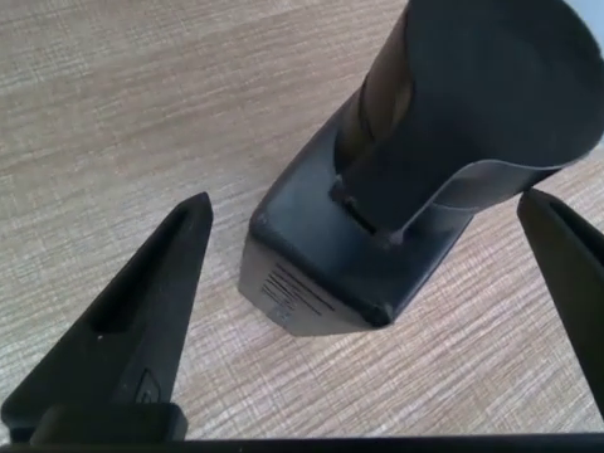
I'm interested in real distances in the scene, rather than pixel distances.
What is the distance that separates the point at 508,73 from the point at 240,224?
13.6cm

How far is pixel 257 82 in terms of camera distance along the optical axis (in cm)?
20.0

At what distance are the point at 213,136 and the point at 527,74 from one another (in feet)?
0.491

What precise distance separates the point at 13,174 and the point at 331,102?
14.0cm

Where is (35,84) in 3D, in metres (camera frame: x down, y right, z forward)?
(-0.059, -0.111, 0.178)

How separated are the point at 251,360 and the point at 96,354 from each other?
0.326ft

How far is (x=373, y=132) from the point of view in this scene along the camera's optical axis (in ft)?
0.228

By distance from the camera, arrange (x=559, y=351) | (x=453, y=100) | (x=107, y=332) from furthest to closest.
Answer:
(x=559, y=351)
(x=107, y=332)
(x=453, y=100)

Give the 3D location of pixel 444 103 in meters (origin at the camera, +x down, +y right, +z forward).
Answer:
(-0.018, 0.021, 0.059)

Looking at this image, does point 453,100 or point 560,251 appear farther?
point 560,251

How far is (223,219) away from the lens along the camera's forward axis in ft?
0.589

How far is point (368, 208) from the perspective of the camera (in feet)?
0.233

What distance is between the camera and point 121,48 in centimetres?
18.9

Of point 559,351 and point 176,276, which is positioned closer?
point 176,276

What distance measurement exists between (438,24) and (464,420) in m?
0.172

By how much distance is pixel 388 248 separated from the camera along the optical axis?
78 mm

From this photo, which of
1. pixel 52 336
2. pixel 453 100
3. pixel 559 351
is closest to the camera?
pixel 453 100

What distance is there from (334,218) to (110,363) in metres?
0.046

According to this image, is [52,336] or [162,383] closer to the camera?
[162,383]

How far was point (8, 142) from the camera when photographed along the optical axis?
0.558ft

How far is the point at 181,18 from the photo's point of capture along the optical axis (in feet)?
0.652

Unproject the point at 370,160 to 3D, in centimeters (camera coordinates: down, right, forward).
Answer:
(-1.1, 1.1, 6.7)

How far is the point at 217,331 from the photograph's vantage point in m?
0.167
